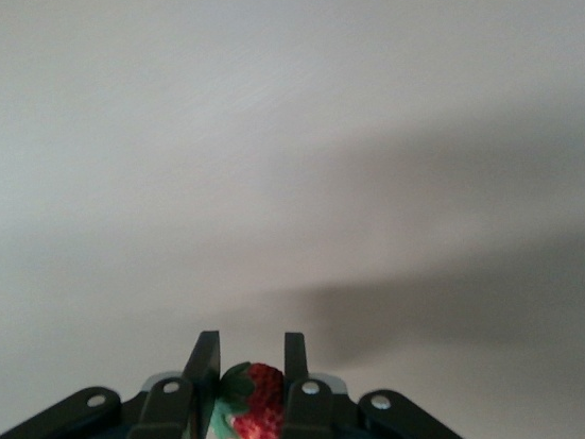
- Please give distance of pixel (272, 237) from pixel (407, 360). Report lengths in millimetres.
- 94 mm
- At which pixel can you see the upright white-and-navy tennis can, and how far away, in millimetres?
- I can't find the upright white-and-navy tennis can in this picture.
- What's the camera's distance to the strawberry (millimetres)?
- 138 mm
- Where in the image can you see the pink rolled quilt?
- I can't see the pink rolled quilt here.
